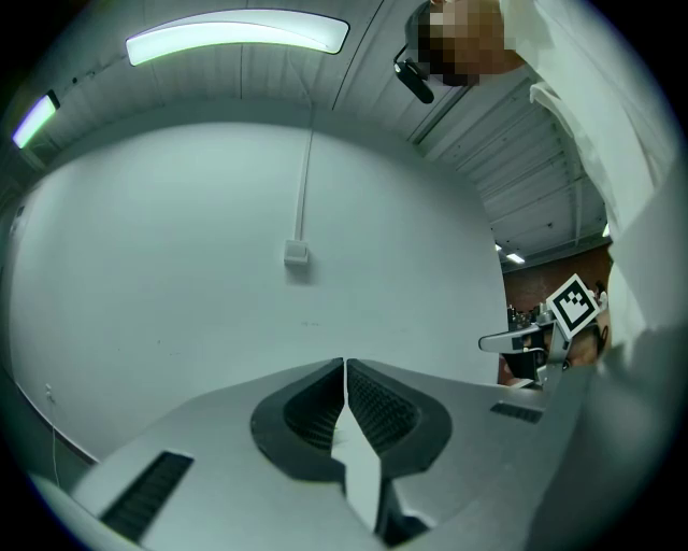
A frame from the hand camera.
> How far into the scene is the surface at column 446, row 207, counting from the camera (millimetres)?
1128 millimetres
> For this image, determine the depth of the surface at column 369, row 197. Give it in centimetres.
85.1 centimetres
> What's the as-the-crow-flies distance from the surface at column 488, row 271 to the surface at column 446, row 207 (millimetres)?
706 millimetres
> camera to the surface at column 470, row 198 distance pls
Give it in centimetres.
137.7 centimetres
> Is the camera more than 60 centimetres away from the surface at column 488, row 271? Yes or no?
yes
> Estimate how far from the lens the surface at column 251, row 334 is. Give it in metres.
0.532 metres
